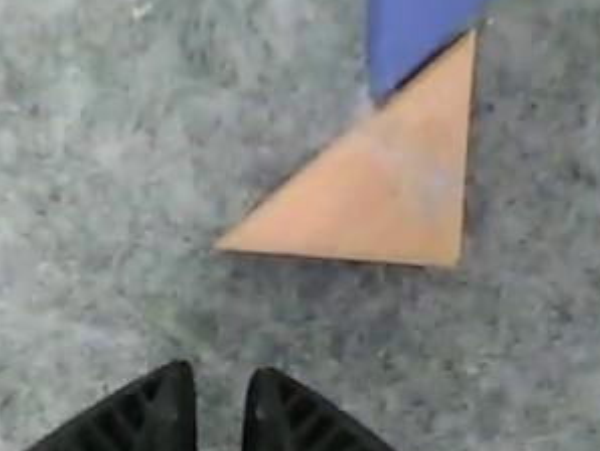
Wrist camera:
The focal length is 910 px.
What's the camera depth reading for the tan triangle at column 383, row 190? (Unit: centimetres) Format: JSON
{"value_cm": 13.1}
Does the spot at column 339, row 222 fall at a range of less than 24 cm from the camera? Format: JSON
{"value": true}
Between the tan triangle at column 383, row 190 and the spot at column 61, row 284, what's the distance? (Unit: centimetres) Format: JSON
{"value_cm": 4.9}
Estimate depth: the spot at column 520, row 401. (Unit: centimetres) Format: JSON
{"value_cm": 14.5}
